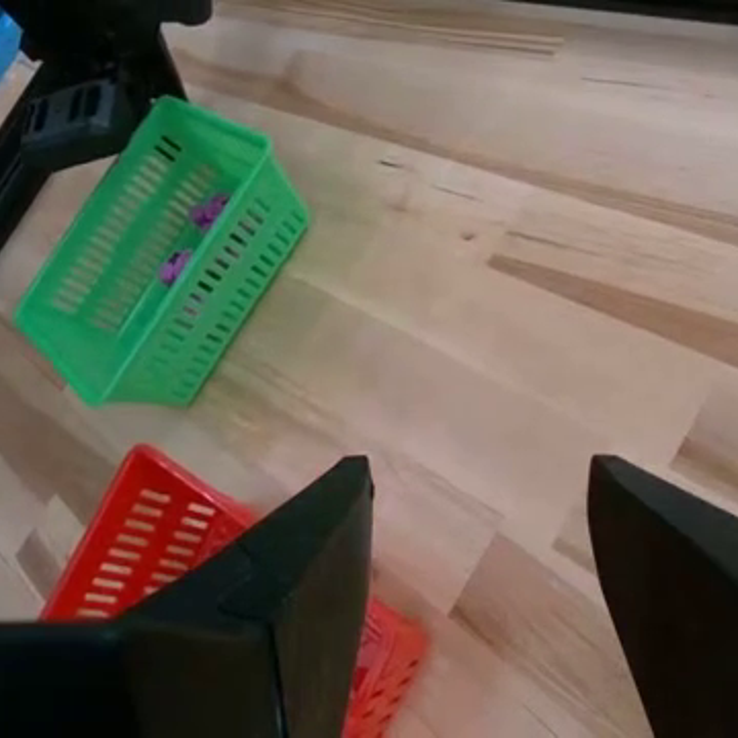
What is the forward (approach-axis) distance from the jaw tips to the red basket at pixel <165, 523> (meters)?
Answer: 0.159 m in the pointing direction.
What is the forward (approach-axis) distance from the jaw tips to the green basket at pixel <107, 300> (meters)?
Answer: 0.283 m in the pointing direction.
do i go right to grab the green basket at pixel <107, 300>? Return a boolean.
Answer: False
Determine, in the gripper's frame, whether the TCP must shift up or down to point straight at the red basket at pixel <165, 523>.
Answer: Move the gripper down.
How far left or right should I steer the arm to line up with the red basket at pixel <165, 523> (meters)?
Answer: 0.130 m left, roughly.
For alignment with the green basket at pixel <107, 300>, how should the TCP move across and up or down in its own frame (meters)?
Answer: Shift 0.200 m left and 0.044 m down.
